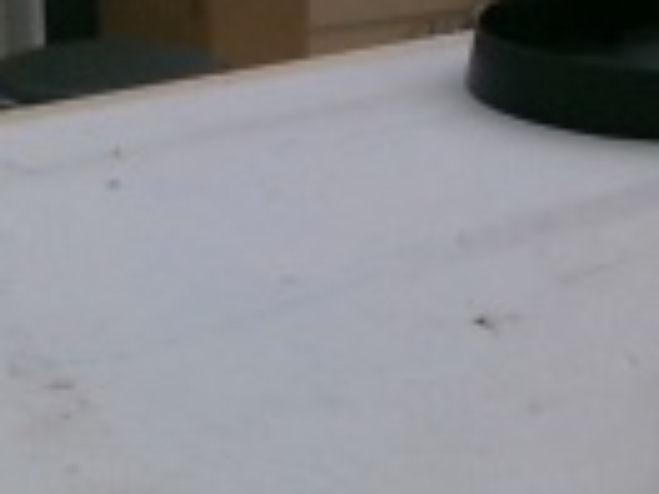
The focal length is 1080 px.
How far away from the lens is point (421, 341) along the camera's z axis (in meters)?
0.29

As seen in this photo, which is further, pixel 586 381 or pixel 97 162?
pixel 97 162

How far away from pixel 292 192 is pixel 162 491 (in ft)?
0.64

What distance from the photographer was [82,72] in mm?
1277

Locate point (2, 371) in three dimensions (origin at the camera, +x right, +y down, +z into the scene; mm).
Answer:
(-80, 30, 257)

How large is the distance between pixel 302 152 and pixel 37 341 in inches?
7.47

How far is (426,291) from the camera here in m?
0.32

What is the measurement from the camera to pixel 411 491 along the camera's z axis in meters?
0.22

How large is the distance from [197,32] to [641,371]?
213.4 centimetres

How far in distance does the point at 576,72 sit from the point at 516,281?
16.3cm

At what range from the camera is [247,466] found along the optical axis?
0.23m

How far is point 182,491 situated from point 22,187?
8.01 inches

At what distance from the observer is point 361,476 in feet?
0.74

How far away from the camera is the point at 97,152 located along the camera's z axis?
1.409ft

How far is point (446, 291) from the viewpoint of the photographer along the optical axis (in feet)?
1.05

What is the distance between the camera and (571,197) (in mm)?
406

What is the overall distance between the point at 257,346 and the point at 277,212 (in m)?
0.11

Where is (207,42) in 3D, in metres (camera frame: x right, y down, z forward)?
(-0.270, -0.444, 2.317)

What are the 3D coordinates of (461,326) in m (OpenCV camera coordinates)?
(0.035, 0.021, 0.300)
